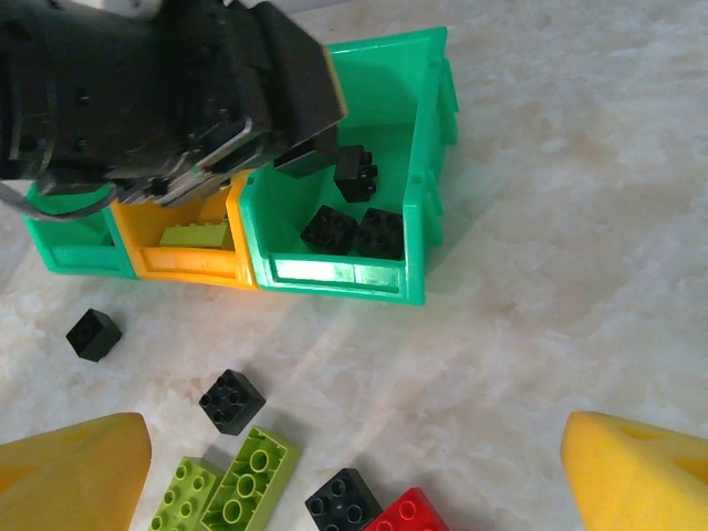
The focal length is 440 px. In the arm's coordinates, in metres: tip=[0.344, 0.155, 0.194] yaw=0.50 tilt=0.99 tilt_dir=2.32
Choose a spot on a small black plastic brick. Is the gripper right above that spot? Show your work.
Small black plastic brick: pixel (232, 403)
Where the gripper would land: (472, 476)
Gap right in the image ≈ -0.147 m
Gap up in the image ≈ 0.047 m
Image right, in the arm's axes = (cos(yaw), sin(yaw)) = (cos(0.50), sin(0.50)) = (0.878, 0.479)
Image up, in the arm's axes = (-sin(yaw), cos(yaw)) = (-0.479, 0.878)
Move = gap right · image right + gap up · image up = -0.147 · (0.878, 0.479) + 0.047 · (-0.479, 0.878) = (-0.152, -0.029) m
Goal = tip + move = (0.344, 0.155) + (-0.152, -0.029) = (0.192, 0.126) m
Length of the move = √((-0.152)² + (-0.029)²) = 0.155 m
Lined up (within 0.02 m)? 0.155 ≥ 0.02, so no
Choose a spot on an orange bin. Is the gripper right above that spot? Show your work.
Orange bin: pixel (141, 224)
Where the gripper would land: (472, 476)
Gap right in the image ≈ -0.227 m
Gap up in the image ≈ 0.187 m
Image right, in the arm's axes = (cos(yaw), sin(yaw)) = (cos(0.50), sin(0.50)) = (0.878, 0.479)
Image up, in the arm's axes = (-sin(yaw), cos(yaw)) = (-0.479, 0.878)
Move = gap right · image right + gap up · image up = -0.227 · (0.878, 0.479) + 0.187 · (-0.479, 0.878) = (-0.289, 0.055) m
Goal = tip + move = (0.344, 0.155) + (-0.289, 0.055) = (0.055, 0.210) m
Length of the move = √((-0.289)² + 0.055²) = 0.294 m
Lined up (within 0.02 m)? 0.294 ≥ 0.02, so no
